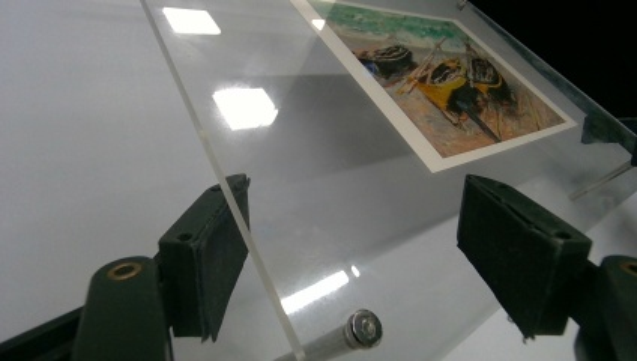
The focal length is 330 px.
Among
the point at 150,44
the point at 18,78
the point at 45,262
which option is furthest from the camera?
the point at 150,44

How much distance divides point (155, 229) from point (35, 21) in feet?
0.444

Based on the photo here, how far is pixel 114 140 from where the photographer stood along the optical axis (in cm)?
14.8

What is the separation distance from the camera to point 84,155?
139 mm

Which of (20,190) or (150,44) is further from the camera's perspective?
(150,44)

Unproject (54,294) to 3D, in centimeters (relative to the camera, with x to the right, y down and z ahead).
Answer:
(-8.8, 3.8, 10.8)

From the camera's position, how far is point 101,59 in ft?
0.565

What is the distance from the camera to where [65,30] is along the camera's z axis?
0.569 feet

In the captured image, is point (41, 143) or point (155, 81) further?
point (155, 81)

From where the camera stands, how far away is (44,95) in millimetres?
147

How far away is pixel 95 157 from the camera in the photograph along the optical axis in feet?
0.460

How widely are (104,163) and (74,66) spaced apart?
0.062 m

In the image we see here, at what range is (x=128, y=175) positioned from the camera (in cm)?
14.1

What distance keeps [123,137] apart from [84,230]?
4.9 cm

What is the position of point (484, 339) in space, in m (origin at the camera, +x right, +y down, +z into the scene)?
(0.085, 0.081, 0.166)

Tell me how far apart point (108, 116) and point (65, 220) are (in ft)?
0.184

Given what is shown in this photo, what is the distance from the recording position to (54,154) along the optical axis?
13.4 cm

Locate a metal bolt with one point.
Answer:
[362,330]
